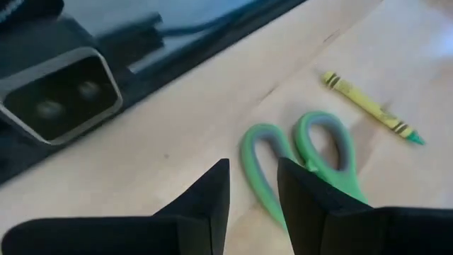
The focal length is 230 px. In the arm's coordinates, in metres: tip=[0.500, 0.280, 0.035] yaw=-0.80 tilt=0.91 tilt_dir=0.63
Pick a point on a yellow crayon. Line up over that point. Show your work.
Yellow crayon: at (335, 82)
Where the gripper would land: (240, 184)
Gap right in the picture ~ 0.078 m
Gap up in the picture ~ 0.086 m
Picture right, in the arm's axes = (cos(yaw), sin(yaw)) = (cos(-0.80), sin(-0.80)) = (0.697, -0.717)
Picture up, in the arm's axes = (-sin(yaw), cos(yaw)) = (0.717, 0.697)
Move = gap right * picture right + gap up * picture up = 0.078 * (0.697, -0.717) + 0.086 * (0.717, 0.697) = (0.116, 0.004) m
Goal = tip + move = (0.500, 0.280) + (0.116, 0.004) = (0.616, 0.284) m
Length of the move = sqrt(0.116**2 + 0.004**2) = 0.116 m
Lined up before the move (within 0.02 m)? 0.116 >= 0.02, so no
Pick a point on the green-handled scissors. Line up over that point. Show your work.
Green-handled scissors: at (340, 177)
Where the gripper would land: (240, 184)
Gap right in the picture ~ 0.060 m
Gap up in the picture ~ 0.004 m
Picture right, in the arm's axes = (cos(yaw), sin(yaw)) = (cos(-0.80), sin(-0.80)) = (0.697, -0.717)
Picture up, in the arm's axes = (-sin(yaw), cos(yaw)) = (0.717, 0.697)
Move = gap right * picture right + gap up * picture up = 0.060 * (0.697, -0.717) + 0.004 * (0.717, 0.697) = (0.045, -0.040) m
Goal = tip + move = (0.500, 0.280) + (0.045, -0.040) = (0.545, 0.240) m
Length of the move = sqrt(0.045**2 + (-0.040)**2) = 0.060 m
Lined up before the move (within 0.02 m)? 0.060 >= 0.02, so no
